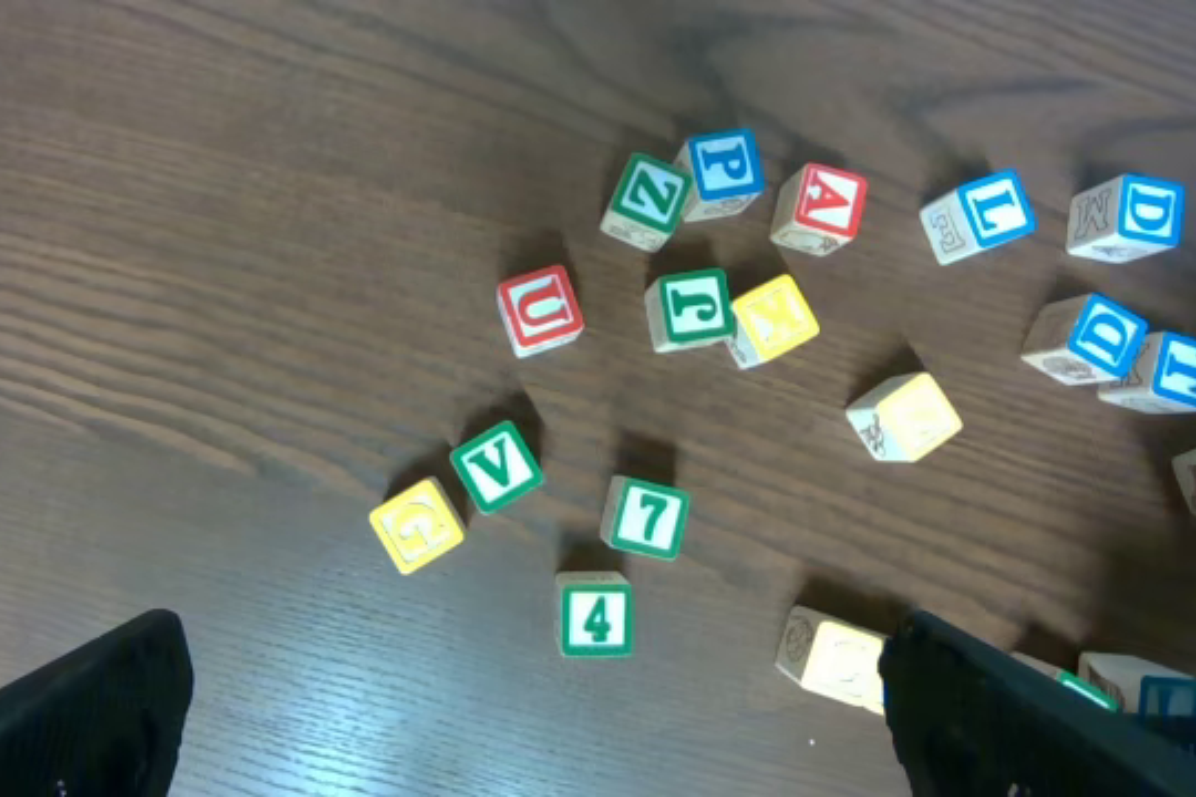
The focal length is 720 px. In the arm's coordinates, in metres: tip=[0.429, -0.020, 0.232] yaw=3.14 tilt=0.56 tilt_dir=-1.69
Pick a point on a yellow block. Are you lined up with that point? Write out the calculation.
Yellow block: at (419, 528)
Going straight down, the gripper lands at: (488, 522)
Error right in the image ≈ -0.029 m
Error up in the image ≈ 0.000 m
Image right, in the arm's axes = (cos(yaw), sin(yaw)) = (cos(3.14), sin(3.14)) = (-1.000, 0.002)
Image up, in the arm's axes = (-sin(yaw), cos(yaw)) = (-0.002, -1.000)
Move = error right * image right + error up * image up = -0.029 * (-1.000, 0.002) + 0.000 * (-0.002, -1.000) = (0.029, 0.000) m
Goal = tip + move = (0.429, -0.020) + (0.029, 0.000) = (0.458, -0.020) m
Length of the move = sqrt(0.029^2 + 0.000^2) = 0.029 m
Lined up (within 0.02 m)? 0.029 >= 0.02, so no
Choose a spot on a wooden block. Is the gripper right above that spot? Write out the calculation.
Wooden block: at (980, 218)
Going straight down, the gripper lands at: (488, 522)
Error right in the image ≈ 0.219 m
Error up in the image ≈ 0.139 m
Image right, in the arm's axes = (cos(yaw), sin(yaw)) = (cos(3.14), sin(3.14)) = (-1.000, 0.002)
Image up, in the arm's axes = (-sin(yaw), cos(yaw)) = (-0.002, -1.000)
Move = error right * image right + error up * image up = 0.219 * (-1.000, 0.002) + 0.139 * (-0.002, -1.000) = (-0.219, -0.139) m
Goal = tip + move = (0.429, -0.020) + (-0.219, -0.139) = (0.210, -0.159) m
Length of the move = sqrt((-0.219)^2 + (-0.139)^2) = 0.259 m
Lined up (within 0.02 m)? 0.259 >= 0.02, so no
